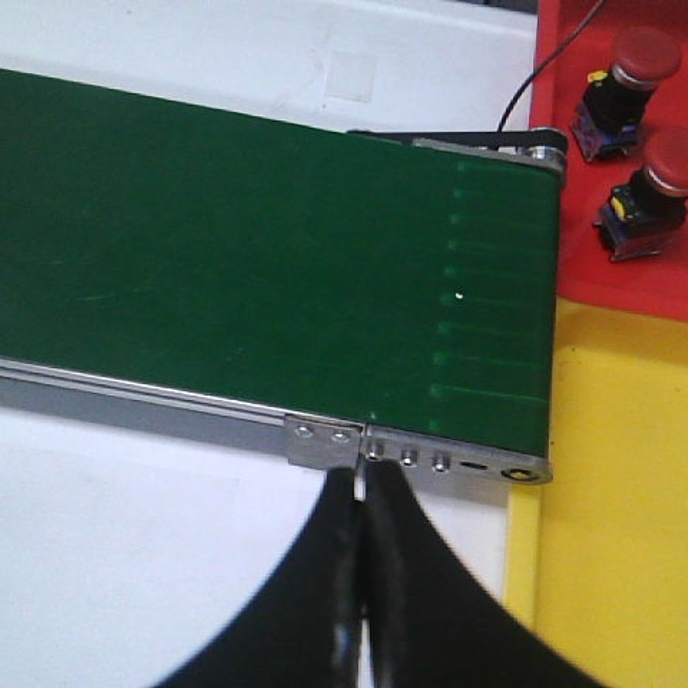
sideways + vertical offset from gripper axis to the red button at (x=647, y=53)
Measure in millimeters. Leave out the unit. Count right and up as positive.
[151, 74]
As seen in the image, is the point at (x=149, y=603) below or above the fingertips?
below
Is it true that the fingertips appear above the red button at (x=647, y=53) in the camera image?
no
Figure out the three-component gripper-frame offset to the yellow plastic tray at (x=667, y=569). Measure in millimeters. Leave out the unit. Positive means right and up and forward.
[143, -156, 181]
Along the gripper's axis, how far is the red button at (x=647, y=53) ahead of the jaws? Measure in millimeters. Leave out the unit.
317
